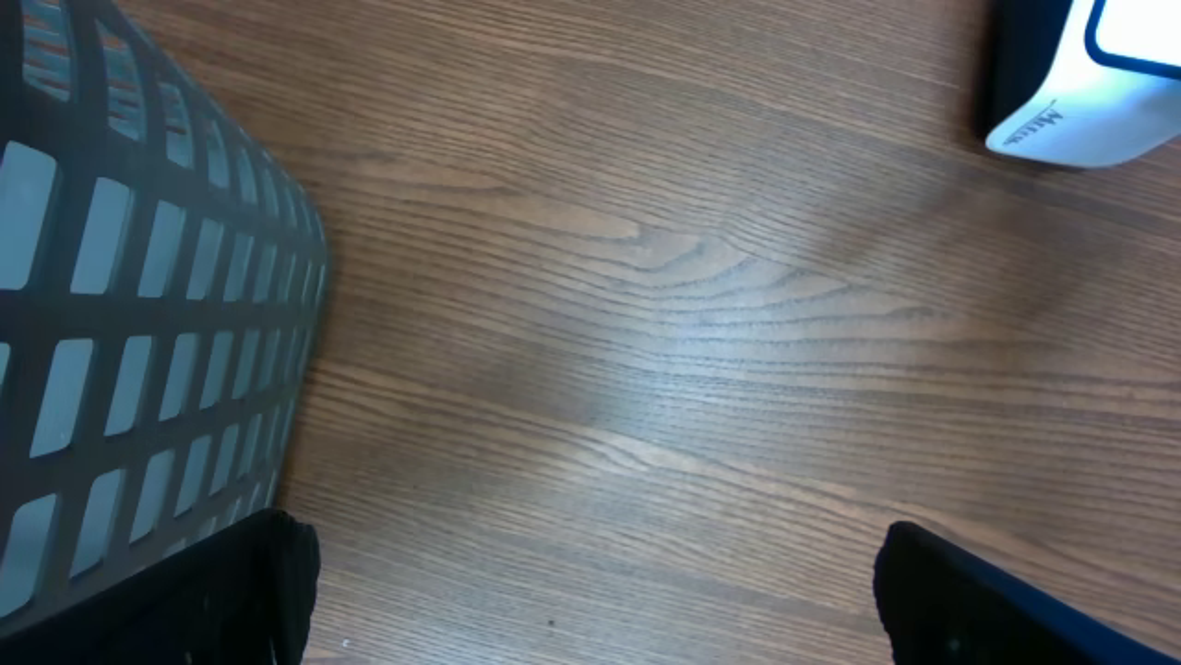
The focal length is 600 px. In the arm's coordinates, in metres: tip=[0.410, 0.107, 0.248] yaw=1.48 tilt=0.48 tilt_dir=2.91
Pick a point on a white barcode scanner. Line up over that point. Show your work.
White barcode scanner: pixel (1080, 102)
Where the gripper would land: (557, 400)
Gap right in the picture ≈ 0.268 m
Gap up in the picture ≈ 0.161 m
Picture right, in the arm's axes = (cos(yaw), sin(yaw)) = (cos(1.48), sin(1.48)) = (0.091, 0.996)
Picture up, in the arm's axes = (-sin(yaw), cos(yaw)) = (-0.996, 0.091)
Move = gap right × picture right + gap up × picture up = 0.268 × (0.091, 0.996) + 0.161 × (-0.996, 0.091) = (-0.136, 0.282) m
Goal = tip + move = (0.410, 0.107) + (-0.136, 0.282) = (0.274, 0.389) m
Length of the move = √((-0.136)² + 0.282²) = 0.313 m
Already lined up (within 0.02 m)? 0.313 ≥ 0.02, so no
